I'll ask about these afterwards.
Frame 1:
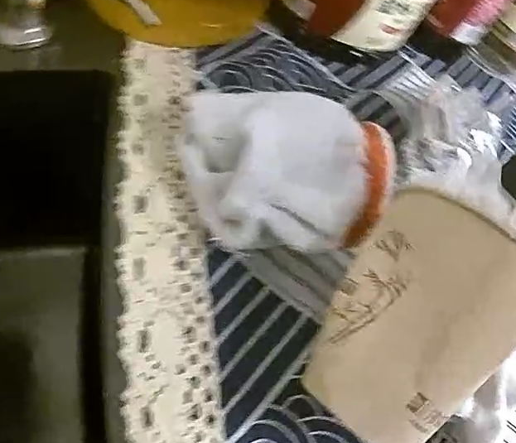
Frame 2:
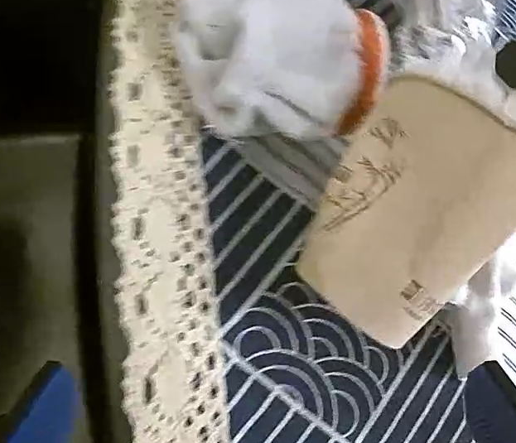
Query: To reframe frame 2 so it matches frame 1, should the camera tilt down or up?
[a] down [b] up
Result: [b] up
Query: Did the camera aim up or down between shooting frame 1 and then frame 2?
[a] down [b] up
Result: [a] down
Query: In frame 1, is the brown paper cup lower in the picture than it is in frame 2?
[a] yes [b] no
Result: [a] yes
